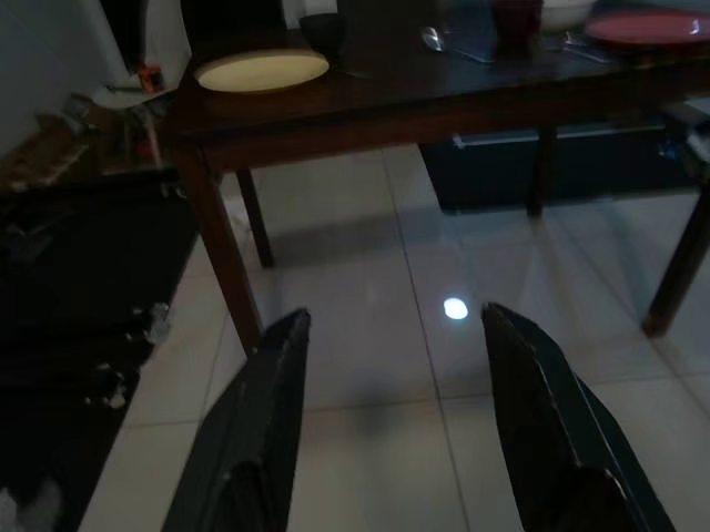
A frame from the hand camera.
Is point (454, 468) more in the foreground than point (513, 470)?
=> No.
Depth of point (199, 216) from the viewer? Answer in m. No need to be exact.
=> 0.64 metres.
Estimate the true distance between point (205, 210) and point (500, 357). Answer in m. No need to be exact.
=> 0.60 metres.
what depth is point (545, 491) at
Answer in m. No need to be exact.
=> 0.07 metres.
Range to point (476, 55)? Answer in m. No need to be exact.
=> 0.72 metres.
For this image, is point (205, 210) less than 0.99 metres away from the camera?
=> Yes.
